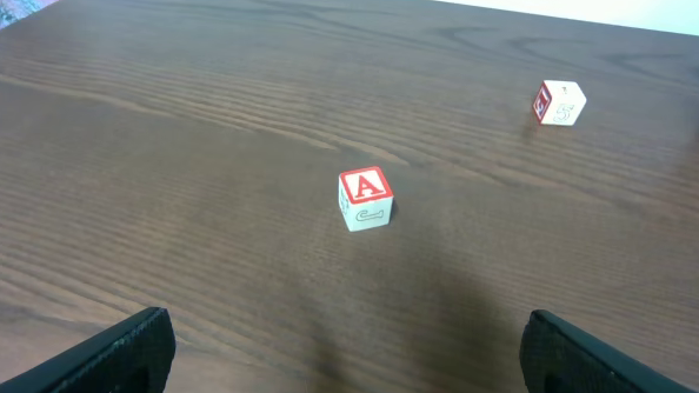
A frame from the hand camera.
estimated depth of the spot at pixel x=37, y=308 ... 222 millimetres
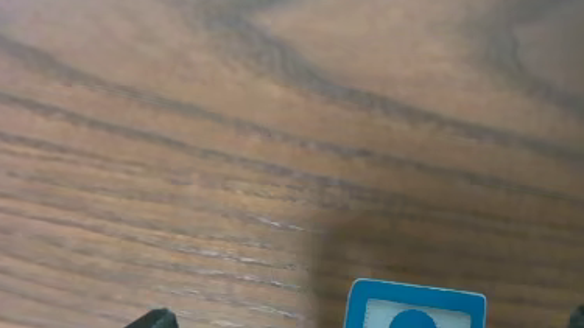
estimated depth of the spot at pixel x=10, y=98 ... 190 millimetres
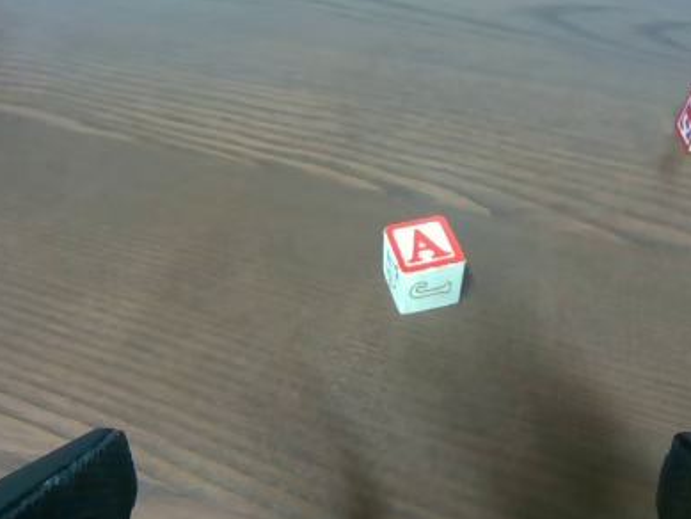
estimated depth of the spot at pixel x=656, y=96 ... 378 millimetres
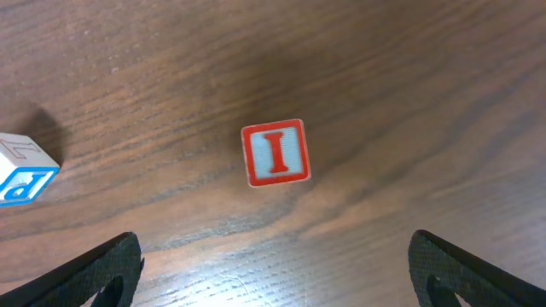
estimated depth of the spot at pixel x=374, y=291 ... 154 millimetres
